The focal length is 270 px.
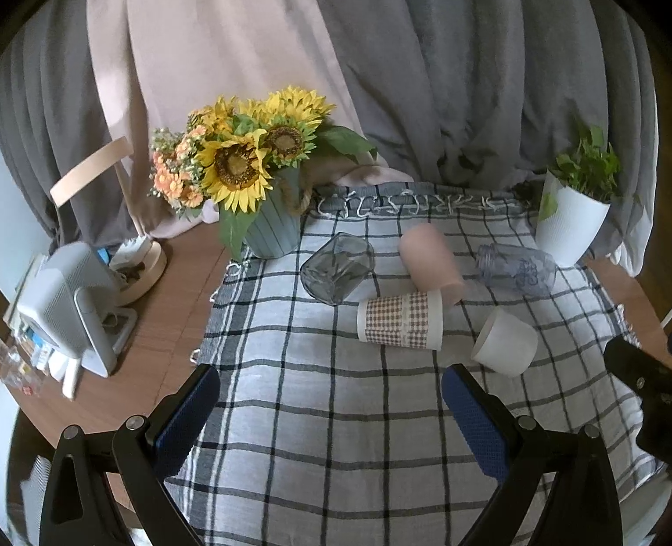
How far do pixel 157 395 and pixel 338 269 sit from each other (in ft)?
1.01

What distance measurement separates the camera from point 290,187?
37.0 cm

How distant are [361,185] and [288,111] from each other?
0.819 feet

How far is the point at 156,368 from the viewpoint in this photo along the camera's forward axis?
316 mm

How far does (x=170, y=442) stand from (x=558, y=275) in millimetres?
544

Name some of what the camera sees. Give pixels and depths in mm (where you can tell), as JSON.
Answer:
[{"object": "checked cloth", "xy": [333, 430], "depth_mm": 244}, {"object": "sunflower vase", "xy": [271, 227], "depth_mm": 403}, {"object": "dark glass tumbler", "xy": [337, 274]}, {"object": "round tray", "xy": [141, 267], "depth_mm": 439}, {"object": "pink cup", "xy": [429, 263], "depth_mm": 331}, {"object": "small fan", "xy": [66, 306]}]

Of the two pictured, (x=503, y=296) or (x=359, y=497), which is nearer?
(x=359, y=497)

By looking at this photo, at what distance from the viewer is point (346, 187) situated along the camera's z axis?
528 millimetres

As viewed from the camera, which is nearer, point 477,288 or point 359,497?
point 359,497

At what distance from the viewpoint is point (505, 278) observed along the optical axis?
322 mm

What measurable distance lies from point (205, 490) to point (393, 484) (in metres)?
0.20

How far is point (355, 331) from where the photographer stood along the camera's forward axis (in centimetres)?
33.2

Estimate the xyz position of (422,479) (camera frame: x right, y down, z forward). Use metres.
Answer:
(0.086, 0.197, 0.194)

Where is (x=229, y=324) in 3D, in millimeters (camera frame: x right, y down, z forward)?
(-151, 71, 357)

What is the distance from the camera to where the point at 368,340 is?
0.974 feet

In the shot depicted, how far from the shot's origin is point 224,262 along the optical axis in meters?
0.48

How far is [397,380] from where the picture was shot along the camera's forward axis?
27.8 cm

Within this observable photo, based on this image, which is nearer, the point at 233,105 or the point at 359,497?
the point at 359,497
